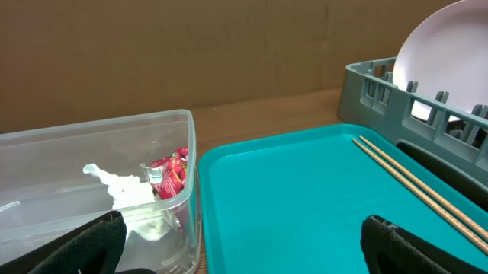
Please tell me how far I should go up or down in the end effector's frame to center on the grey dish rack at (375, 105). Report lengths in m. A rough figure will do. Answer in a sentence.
In the gripper's own frame, the vertical correction needed to align with the grey dish rack at (375, 105) is 0.06 meters down.
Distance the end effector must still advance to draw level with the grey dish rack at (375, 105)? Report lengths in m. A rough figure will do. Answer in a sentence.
In the gripper's forward direction, the gap from the tips to the grey dish rack at (375, 105) measures 0.33 meters.
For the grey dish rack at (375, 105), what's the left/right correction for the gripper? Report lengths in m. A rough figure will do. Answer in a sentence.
The left/right gap between the gripper fingers and the grey dish rack at (375, 105) measures 0.22 meters right.
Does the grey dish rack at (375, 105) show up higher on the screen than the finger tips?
Yes.
